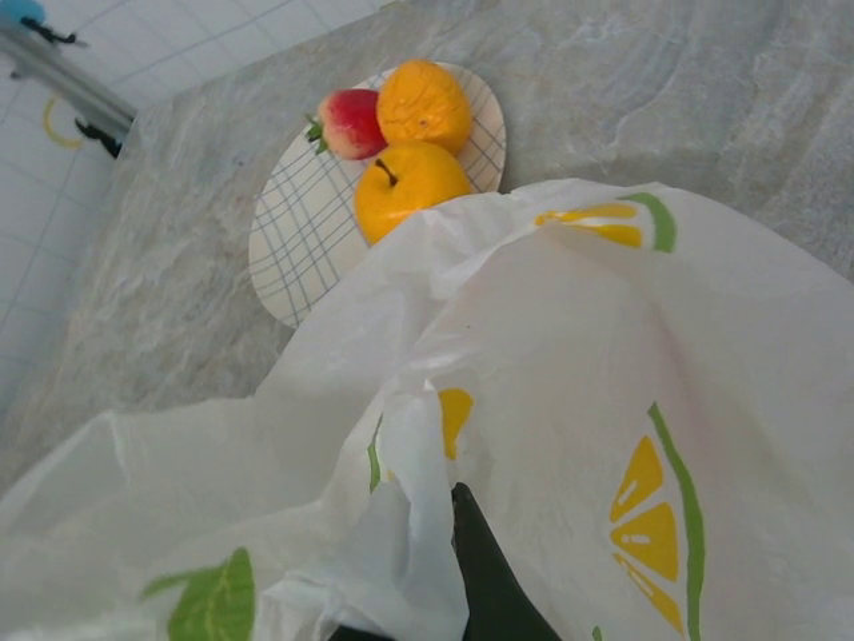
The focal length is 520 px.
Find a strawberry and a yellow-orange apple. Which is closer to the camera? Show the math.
Strawberry: pixel (350, 123), depth ≈ 41.1 cm
Yellow-orange apple: pixel (403, 187), depth ≈ 31.7 cm
Depths: 31.7 < 41.1
Answer: yellow-orange apple
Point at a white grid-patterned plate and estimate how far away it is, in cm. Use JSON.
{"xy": [296, 241], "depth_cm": 46.0}
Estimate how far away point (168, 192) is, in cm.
63.0
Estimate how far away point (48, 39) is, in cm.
69.5
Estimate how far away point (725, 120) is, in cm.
30.6
